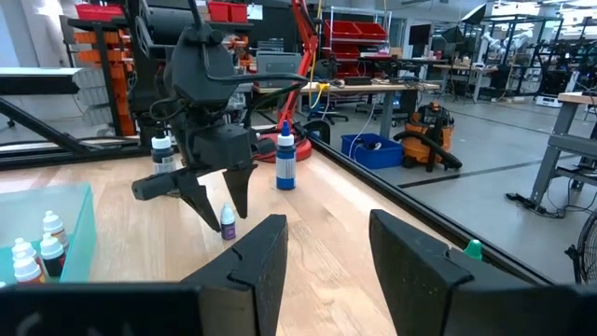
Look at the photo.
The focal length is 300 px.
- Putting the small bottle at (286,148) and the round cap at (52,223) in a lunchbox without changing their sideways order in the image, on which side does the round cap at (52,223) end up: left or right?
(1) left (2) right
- 1
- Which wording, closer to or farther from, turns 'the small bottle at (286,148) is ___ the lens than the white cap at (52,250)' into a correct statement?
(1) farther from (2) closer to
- 1
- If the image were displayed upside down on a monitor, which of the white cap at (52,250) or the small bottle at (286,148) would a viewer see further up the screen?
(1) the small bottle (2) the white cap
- 2
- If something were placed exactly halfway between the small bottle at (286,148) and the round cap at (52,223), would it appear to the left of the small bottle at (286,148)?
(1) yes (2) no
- 1
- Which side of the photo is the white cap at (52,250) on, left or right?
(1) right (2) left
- 2
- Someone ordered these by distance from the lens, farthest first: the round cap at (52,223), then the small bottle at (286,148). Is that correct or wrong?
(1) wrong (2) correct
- 1
